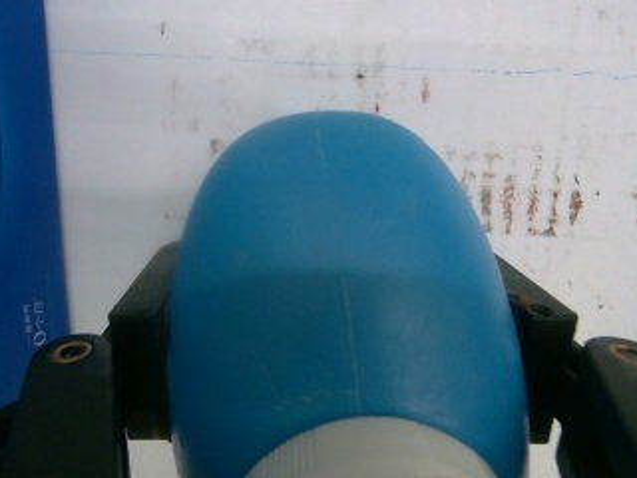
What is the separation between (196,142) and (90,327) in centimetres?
11.4

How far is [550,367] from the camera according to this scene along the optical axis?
81 mm

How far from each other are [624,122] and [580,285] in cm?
8.3

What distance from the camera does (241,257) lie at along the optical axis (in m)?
0.073

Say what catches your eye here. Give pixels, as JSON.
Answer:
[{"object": "white cap", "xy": [369, 459]}]

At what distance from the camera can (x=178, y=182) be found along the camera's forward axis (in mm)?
209

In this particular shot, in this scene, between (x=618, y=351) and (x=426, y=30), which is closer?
(x=618, y=351)

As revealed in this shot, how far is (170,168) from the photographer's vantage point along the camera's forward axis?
207mm

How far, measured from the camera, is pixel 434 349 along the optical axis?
6.6 cm

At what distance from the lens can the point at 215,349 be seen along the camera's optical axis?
0.222ft

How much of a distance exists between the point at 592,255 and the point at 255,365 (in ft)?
0.746

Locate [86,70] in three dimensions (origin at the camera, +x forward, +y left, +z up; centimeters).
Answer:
(19.4, 11.0, 8.0)

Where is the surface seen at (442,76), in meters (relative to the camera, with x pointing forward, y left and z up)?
(0.210, -0.058, 0.077)

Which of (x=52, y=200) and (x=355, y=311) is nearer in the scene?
(x=355, y=311)

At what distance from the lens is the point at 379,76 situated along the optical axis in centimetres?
20.7

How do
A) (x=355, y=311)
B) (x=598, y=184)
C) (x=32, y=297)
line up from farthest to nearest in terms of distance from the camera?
1. (x=598, y=184)
2. (x=32, y=297)
3. (x=355, y=311)

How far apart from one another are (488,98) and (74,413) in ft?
0.706

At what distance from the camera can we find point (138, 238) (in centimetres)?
21.2
